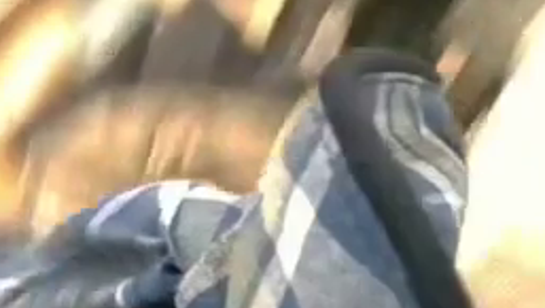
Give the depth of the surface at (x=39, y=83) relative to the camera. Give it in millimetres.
approx. 694 mm
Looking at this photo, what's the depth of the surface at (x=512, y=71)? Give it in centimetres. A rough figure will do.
approx. 59 cm
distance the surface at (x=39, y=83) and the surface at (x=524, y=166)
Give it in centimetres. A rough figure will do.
approx. 47 cm
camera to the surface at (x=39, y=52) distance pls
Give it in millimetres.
approx. 726 mm
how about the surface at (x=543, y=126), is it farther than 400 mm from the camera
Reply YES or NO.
YES
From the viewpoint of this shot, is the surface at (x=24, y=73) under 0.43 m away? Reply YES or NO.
NO
